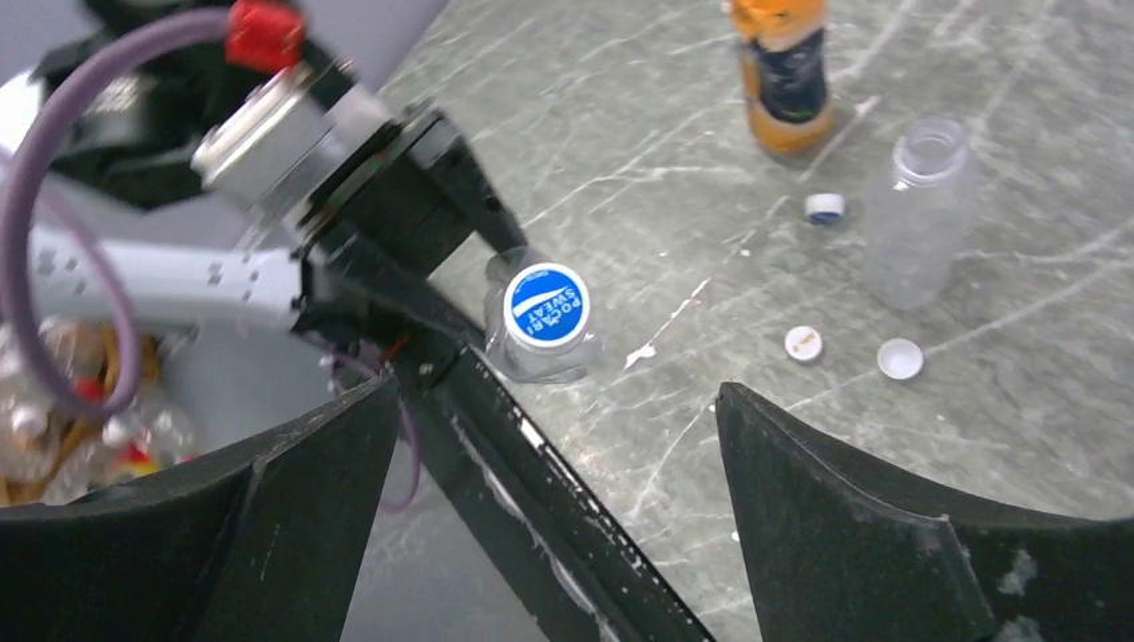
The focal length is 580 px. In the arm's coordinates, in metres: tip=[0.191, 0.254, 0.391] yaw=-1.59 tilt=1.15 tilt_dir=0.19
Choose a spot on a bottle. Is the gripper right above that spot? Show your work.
Bottle: at (919, 194)
Where the gripper would land: (763, 434)
Error right in the image: about 0.113 m
Error up in the image: about 0.120 m
Image right, in the arm's axes = (cos(yaw), sin(yaw)) = (cos(-1.59), sin(-1.59)) = (-0.019, -1.000)
Image up, in the arm's axes = (-sin(yaw), cos(yaw)) = (1.000, -0.019)
Move = error right * image right + error up * image up = 0.113 * (-0.019, -1.000) + 0.120 * (1.000, -0.019) = (0.118, -0.115) m
Goal = tip + move = (0.191, 0.254) + (0.118, -0.115) = (0.309, 0.139) m
Length of the move = sqrt(0.118^2 + (-0.115)^2) = 0.165 m
Lined up (within 0.02 m)? 0.165 >= 0.02, so no
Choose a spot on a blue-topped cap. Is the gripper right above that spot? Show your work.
Blue-topped cap: at (544, 294)
Where the gripper would land: (763, 434)
Error right in the image: about -0.022 m
Error up in the image: about 0.036 m
Image right, in the arm's axes = (cos(yaw), sin(yaw)) = (cos(-1.59), sin(-1.59)) = (-0.019, -1.000)
Image up, in the arm's axes = (-sin(yaw), cos(yaw)) = (1.000, -0.019)
Move = error right * image right + error up * image up = -0.022 * (-0.019, -1.000) + 0.036 * (1.000, -0.019) = (0.036, 0.021) m
Goal = tip + move = (0.191, 0.254) + (0.036, 0.021) = (0.227, 0.275) m
Length of the move = sqrt(0.036^2 + 0.021^2) = 0.042 m
Lined up (within 0.02 m)? 0.042 >= 0.02, so no
